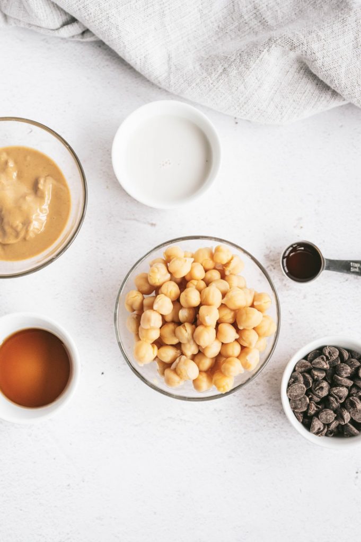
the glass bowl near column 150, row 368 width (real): 10.5cm
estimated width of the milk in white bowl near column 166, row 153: 6.9cm
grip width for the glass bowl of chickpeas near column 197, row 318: 10.1cm
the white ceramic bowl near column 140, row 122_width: 7.0cm
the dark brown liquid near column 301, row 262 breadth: 2.6cm
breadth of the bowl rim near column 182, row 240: 10.4cm
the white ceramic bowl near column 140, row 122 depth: 49.4cm
